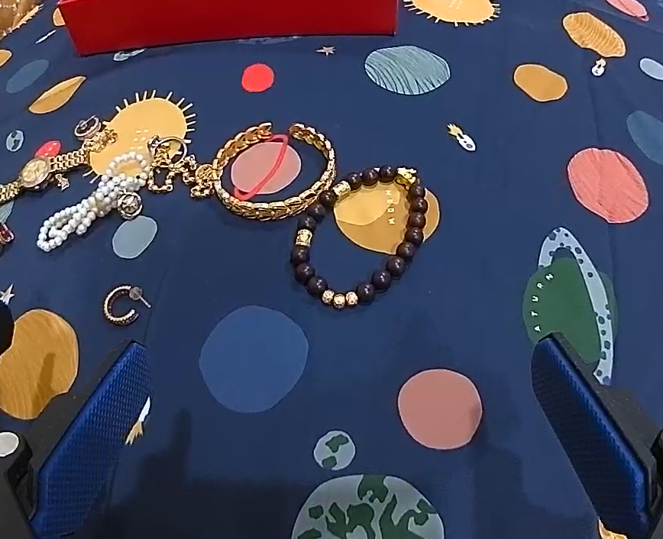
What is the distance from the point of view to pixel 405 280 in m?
0.189

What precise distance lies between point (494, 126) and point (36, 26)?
0.427m

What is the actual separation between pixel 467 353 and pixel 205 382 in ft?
0.325

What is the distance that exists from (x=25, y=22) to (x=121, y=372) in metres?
0.463

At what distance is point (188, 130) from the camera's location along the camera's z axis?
244mm

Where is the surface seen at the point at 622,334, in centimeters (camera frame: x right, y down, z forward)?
(11.9, 3.0, 16.7)

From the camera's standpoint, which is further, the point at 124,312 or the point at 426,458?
the point at 124,312

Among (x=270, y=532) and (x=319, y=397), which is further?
(x=319, y=397)

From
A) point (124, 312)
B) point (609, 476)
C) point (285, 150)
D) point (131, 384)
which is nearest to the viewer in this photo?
point (609, 476)

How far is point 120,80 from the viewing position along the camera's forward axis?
0.904ft

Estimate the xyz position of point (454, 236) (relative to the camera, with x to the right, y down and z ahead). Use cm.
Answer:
(5.3, -1.4, 19.7)

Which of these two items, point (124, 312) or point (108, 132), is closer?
point (124, 312)

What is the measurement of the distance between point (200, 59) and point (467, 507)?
0.286 m

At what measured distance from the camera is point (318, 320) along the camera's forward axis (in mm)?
183

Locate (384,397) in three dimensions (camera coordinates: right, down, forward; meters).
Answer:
(0.019, 0.046, 0.166)

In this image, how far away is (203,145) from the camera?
0.779 ft

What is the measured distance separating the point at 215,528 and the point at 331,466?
4.7 cm

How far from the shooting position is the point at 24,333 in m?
0.186

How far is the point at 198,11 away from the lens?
10.40 inches

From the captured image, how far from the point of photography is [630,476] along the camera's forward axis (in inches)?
2.51

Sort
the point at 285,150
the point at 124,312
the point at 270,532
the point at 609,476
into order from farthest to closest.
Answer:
the point at 285,150 → the point at 124,312 → the point at 270,532 → the point at 609,476

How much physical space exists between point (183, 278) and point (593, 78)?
0.265 metres

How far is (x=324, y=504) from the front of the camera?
148 mm
